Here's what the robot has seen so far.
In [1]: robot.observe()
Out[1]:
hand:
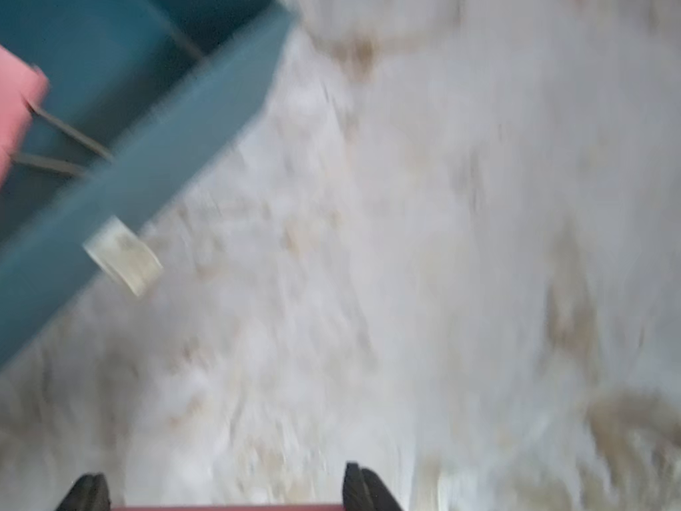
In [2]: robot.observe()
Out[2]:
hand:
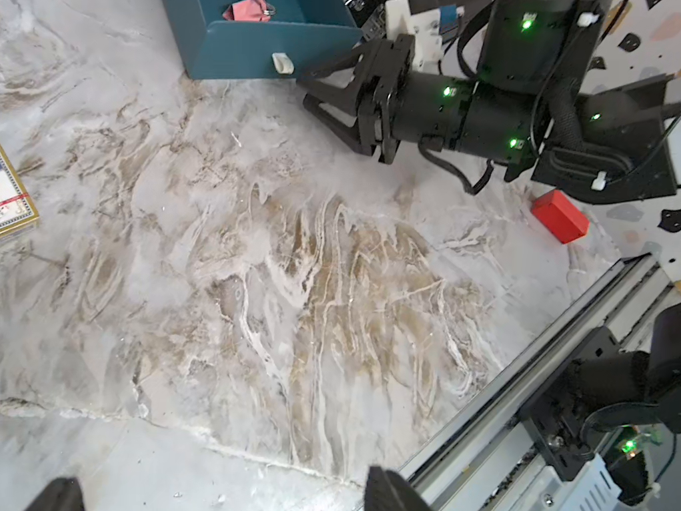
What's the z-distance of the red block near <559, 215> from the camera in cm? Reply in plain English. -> It's about 64.4 cm away.
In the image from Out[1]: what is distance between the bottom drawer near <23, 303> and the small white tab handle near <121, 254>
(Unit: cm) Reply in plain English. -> My estimate is 3.3 cm.
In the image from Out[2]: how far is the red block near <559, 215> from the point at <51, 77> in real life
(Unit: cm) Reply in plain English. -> Approximately 59.9 cm.
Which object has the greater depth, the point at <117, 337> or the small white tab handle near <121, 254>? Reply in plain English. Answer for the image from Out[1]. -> The point at <117, 337>.
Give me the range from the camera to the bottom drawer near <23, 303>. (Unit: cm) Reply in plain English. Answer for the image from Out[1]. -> About 11.8 cm from the camera.
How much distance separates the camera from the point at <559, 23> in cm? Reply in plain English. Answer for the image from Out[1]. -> The depth is 25.8 cm.
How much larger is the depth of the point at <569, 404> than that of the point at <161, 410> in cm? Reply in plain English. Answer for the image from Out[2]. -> I'd say 23.3 cm.
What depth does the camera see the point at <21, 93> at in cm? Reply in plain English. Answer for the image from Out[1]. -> About 15.2 cm.
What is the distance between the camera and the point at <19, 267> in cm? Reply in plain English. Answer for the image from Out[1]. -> The depth is 10.1 cm.
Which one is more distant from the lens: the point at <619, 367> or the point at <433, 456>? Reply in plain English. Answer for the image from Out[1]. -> The point at <619, 367> is more distant.
